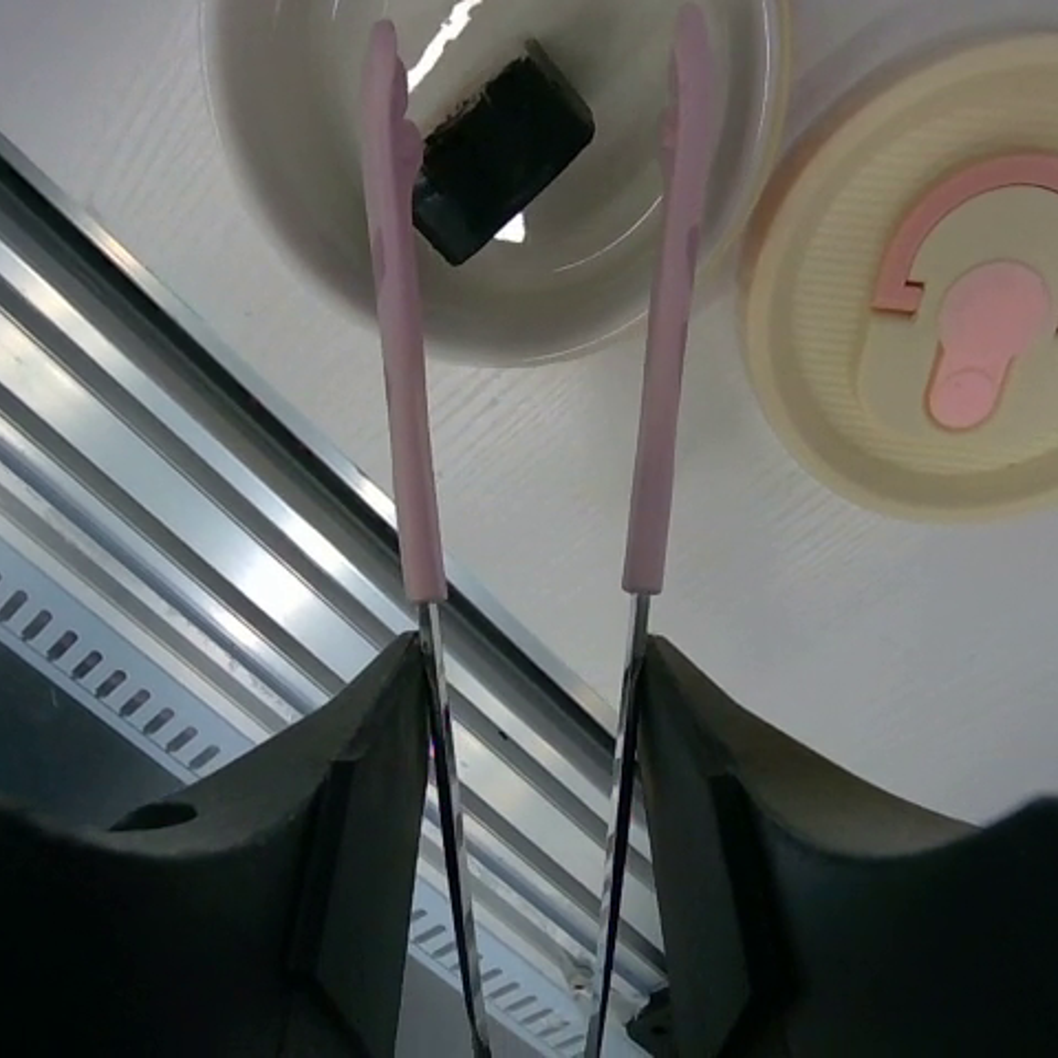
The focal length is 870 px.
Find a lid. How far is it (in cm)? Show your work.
Location: (975, 439)
Opposite edges: (989, 45), (989, 514)
Size in the image = 514 − 45 = 469 px
Physical size ≈ 11.1 cm
Depth = focal length × physical size ÷ size in the image = 870 × 11.1 ÷ 469 = 20.6 cm
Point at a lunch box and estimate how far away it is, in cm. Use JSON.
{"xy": [534, 296], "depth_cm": 20.5}
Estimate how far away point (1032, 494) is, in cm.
22.5
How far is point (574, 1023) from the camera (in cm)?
38.1
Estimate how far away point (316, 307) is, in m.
0.24
